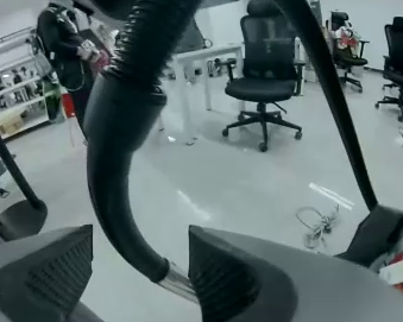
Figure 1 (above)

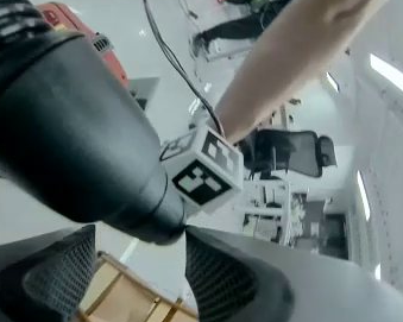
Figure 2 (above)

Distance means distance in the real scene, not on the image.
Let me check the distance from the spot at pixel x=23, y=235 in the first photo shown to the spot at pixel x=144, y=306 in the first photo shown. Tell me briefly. Close to 901 mm.
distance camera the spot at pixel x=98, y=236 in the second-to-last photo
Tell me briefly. 869 mm, roughly.
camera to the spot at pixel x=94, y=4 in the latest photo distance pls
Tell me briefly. Looks like 643 mm.
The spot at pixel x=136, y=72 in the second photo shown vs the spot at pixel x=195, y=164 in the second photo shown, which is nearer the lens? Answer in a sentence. That's the spot at pixel x=195, y=164 in the second photo shown.
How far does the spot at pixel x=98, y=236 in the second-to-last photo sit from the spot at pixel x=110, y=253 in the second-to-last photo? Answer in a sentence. That's roughly 146 mm.
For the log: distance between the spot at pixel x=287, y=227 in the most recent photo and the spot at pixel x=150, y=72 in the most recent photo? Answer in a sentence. The distance is about 2596 mm.
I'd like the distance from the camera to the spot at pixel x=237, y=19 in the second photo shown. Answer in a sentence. The depth is 1457 mm.
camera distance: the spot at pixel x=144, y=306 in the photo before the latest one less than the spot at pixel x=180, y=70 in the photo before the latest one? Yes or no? yes
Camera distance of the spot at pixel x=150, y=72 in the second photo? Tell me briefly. About 1059 mm from the camera.
